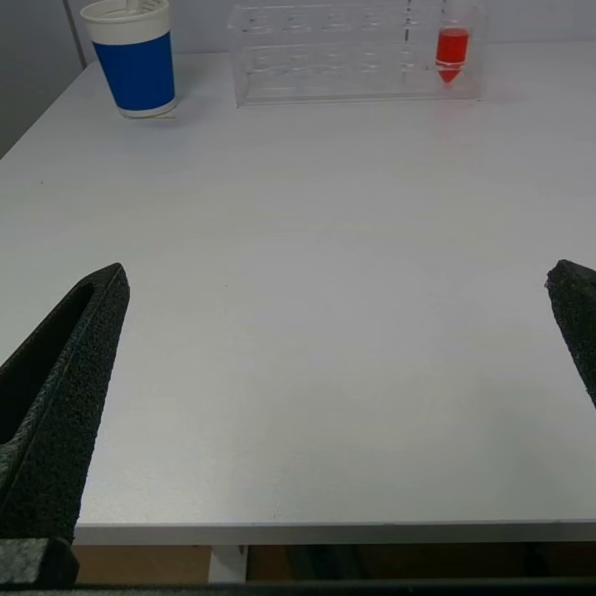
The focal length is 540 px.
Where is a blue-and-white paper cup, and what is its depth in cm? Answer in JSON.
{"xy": [129, 30], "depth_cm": 46.3}
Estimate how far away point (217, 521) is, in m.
0.21
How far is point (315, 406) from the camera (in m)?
0.25
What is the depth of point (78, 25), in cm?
70.8
